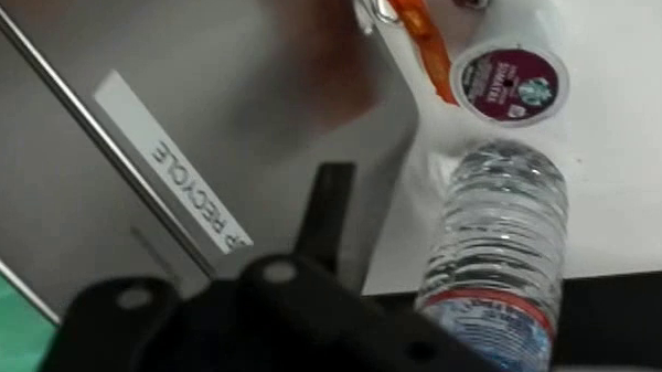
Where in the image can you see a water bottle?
(499,225)

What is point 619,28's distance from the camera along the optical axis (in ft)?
1.128

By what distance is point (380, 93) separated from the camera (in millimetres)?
381

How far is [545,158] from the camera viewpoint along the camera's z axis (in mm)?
411

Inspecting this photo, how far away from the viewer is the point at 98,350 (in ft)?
0.337

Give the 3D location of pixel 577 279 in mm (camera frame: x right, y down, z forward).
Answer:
(145, 55, 469)

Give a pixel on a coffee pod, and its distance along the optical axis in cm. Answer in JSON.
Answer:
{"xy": [511, 85], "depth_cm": 33.1}

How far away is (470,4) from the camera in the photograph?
357mm

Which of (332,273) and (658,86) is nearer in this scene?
(332,273)

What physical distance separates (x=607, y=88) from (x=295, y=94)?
5.98 inches

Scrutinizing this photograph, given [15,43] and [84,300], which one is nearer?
[84,300]

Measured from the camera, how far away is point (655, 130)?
378mm

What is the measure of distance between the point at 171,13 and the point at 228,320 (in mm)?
177

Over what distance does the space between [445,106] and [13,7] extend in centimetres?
23.6

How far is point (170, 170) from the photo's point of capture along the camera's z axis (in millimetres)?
257

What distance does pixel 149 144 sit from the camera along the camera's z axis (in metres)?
0.250

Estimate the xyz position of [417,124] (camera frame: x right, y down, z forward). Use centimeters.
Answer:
(4.5, -3.2, 41.5)

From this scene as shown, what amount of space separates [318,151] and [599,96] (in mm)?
143
